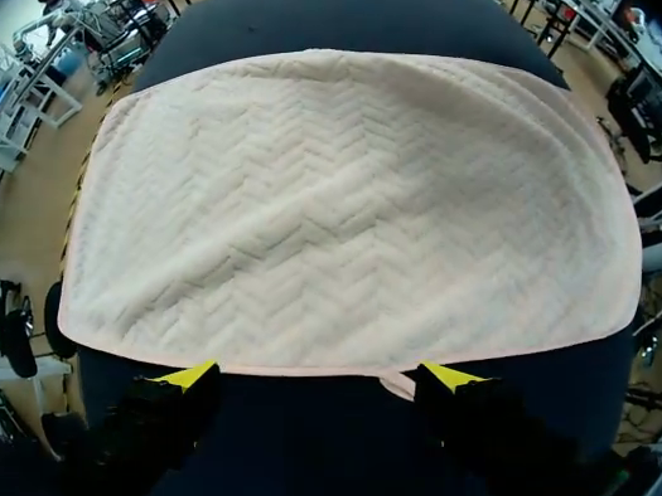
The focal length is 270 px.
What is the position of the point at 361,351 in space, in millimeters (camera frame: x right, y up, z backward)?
(21, -68, -166)

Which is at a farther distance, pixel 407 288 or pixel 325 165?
pixel 325 165

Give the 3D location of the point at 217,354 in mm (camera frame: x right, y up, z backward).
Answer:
(-80, -76, -167)

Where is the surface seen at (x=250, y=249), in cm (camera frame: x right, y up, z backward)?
(-5.7, -0.1, -18.4)

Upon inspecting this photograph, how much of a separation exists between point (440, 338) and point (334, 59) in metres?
0.268

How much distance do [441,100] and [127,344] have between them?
359 mm

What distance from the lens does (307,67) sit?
223 millimetres

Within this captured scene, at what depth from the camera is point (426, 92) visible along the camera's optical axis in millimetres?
212

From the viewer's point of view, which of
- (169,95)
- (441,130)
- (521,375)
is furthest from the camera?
(169,95)

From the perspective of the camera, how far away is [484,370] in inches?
6.34

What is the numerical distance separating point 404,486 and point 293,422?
0.110 metres

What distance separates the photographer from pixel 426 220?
0.609ft

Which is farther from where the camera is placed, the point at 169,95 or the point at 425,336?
the point at 169,95

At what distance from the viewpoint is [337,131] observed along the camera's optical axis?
205 mm

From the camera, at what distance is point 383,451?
152 millimetres

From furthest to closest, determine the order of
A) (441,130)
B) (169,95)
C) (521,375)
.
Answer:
(169,95)
(441,130)
(521,375)

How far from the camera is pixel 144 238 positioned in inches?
7.59

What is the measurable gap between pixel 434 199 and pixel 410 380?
13.2cm

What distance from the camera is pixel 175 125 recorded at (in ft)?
0.724

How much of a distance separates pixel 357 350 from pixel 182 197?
0.186 m

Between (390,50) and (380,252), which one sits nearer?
(380,252)

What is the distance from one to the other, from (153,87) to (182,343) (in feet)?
1.033

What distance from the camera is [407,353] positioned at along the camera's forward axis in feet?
0.535
